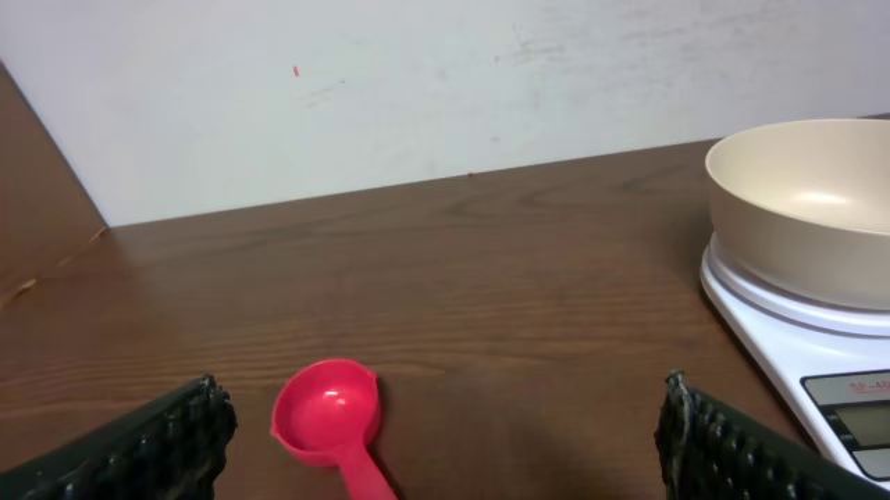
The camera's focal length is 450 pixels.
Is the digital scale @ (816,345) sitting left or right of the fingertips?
Confirmed: right.
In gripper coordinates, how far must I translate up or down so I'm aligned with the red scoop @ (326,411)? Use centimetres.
Go 15.0cm down.
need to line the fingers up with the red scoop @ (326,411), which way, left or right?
Left, no doubt.
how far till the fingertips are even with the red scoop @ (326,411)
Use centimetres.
Around 14.5cm to go.
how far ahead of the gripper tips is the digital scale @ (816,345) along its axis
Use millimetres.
139mm or so.
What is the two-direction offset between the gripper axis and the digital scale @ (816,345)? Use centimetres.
Move the gripper 21.5cm right and 9.1cm down.
